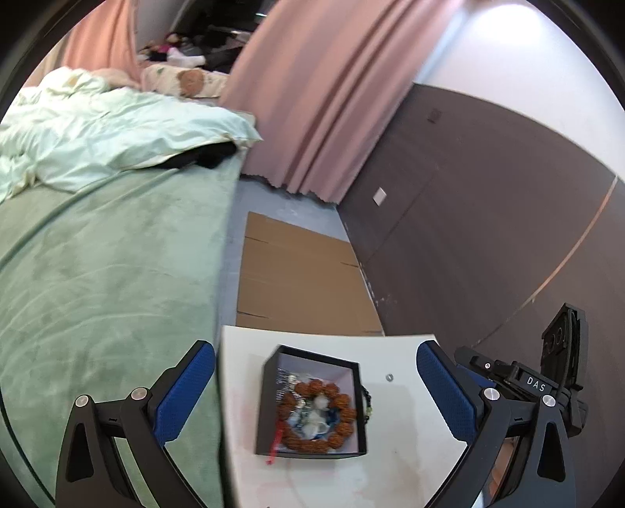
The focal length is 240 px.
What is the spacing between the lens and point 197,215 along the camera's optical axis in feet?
1.361

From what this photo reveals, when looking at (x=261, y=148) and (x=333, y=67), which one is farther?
(x=261, y=148)

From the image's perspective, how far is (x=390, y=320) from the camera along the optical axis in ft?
3.567

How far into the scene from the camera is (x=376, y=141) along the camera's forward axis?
1.450 m

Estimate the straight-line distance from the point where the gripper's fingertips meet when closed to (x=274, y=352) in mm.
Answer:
134

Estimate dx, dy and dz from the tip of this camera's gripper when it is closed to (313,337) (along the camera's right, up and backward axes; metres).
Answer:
(-0.002, -0.062, -0.216)

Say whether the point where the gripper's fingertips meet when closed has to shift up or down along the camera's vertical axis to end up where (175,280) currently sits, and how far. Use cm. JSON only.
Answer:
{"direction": "up", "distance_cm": 2.3}

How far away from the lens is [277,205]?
147.4cm

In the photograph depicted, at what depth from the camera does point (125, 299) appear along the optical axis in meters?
0.234

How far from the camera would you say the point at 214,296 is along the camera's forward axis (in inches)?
12.79

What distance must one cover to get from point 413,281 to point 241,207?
0.989 meters

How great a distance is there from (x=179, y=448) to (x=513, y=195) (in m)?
1.059

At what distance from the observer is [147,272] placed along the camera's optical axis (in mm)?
278

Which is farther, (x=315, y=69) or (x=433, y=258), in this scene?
(x=315, y=69)

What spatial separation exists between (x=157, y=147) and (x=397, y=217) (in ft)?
3.651

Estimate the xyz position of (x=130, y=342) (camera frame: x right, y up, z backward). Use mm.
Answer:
(-208, -80, -205)

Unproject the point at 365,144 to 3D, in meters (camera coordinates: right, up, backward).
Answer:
(0.343, 0.852, -1.431)

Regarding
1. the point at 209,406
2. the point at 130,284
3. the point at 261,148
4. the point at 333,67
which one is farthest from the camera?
the point at 261,148

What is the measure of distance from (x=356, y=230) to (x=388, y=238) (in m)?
0.327

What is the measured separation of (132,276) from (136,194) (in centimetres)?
21.6

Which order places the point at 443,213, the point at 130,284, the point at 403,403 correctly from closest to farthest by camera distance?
the point at 130,284, the point at 403,403, the point at 443,213

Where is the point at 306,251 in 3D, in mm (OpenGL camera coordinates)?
(-44, 107, -1266)

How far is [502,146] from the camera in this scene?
64.6 cm

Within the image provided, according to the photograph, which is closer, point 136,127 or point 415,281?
point 136,127

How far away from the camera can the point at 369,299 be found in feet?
4.022

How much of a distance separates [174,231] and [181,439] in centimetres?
31.8

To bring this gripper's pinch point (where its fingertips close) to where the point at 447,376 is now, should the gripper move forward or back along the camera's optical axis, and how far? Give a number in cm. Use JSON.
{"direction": "back", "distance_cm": 5.3}
